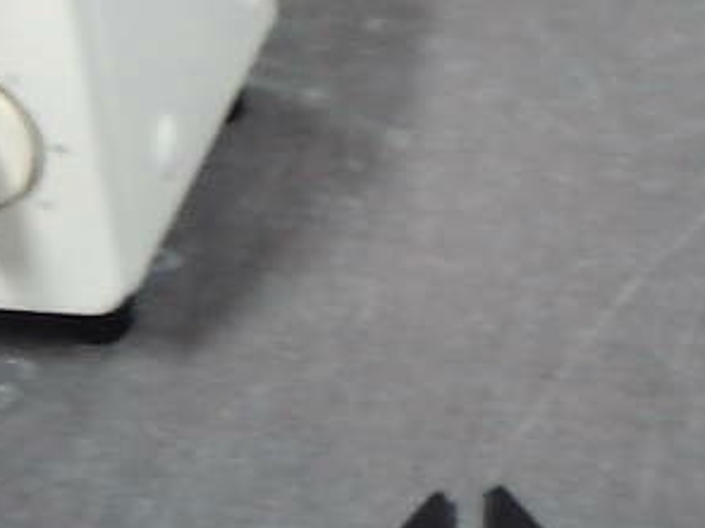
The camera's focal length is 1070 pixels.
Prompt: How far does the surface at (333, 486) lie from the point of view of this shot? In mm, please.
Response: 279

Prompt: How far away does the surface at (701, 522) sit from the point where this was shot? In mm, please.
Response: 266

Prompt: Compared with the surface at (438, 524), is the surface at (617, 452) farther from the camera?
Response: yes

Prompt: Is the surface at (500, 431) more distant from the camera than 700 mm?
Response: no

